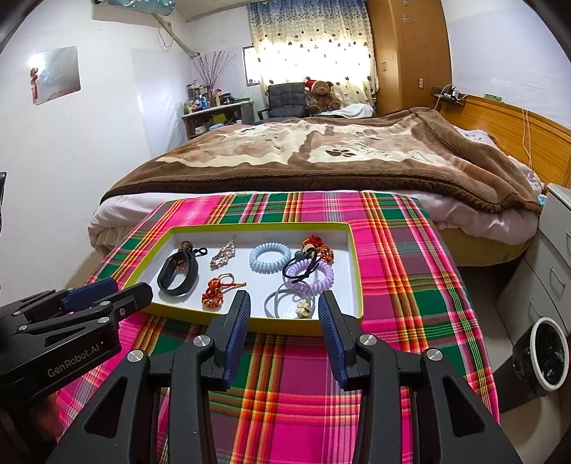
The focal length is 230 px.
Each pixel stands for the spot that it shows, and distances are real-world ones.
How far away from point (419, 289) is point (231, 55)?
115.60 inches

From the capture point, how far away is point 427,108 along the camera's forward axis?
138.5 centimetres

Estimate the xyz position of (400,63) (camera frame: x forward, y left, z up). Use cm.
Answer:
(131.1, -95.4, 141.2)

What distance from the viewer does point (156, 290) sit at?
0.262m

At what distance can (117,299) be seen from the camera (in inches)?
4.46

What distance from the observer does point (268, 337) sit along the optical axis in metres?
0.204

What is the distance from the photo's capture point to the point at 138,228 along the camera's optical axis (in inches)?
15.95

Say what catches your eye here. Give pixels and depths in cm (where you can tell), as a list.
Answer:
- lilac coil tie [314, 277]
- black wristband [176, 275]: 28.3 cm
- bin [550, 354]
- crystal clip [222, 255]: 30.6 cm
- red knotted ornament [214, 292]: 24.4 cm
- grey flower tie [295, 303]

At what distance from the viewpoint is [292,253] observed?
30.0 centimetres

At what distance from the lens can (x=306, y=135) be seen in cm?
118.0

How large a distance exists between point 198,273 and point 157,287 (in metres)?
0.063

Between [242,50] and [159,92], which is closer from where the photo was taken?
[159,92]

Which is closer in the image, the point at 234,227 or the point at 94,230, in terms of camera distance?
the point at 234,227

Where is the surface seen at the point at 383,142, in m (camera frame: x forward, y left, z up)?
(1.042, -0.508, 0.470)

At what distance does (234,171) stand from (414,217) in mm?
476

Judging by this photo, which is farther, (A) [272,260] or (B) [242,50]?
(B) [242,50]

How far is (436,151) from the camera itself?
3.034 ft

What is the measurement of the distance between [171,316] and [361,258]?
0.244 m
